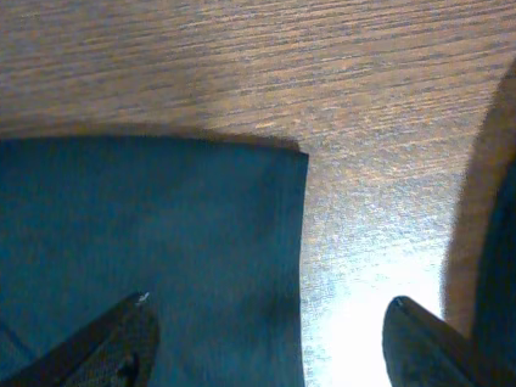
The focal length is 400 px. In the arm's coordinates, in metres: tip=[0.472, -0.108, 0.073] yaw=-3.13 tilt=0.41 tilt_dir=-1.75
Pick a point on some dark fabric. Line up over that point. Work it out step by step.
Dark fabric: at (63, 224)
Going straight down, the gripper lands at: (255, 244)
Gap right in the image: about -0.082 m
Gap up in the image: about 0.010 m
Image right, in the arm's axes = (cos(yaw), sin(yaw)) = (cos(-3.13), sin(-3.13)) = (-1.000, -0.012)
Image up, in the arm's axes = (-sin(yaw), cos(yaw)) = (0.012, -1.000)
Move = gap right * image right + gap up * image up = -0.082 * (-1.000, -0.012) + 0.010 * (0.012, -1.000) = (0.082, -0.009) m
New position = tip + move = (0.472, -0.108) + (0.082, -0.009) = (0.554, -0.117) m
Length of the move = sqrt(0.082^2 + (-0.009)^2) = 0.082 m
Lined up already (within 0.02 m)? 0.082 >= 0.02, so no
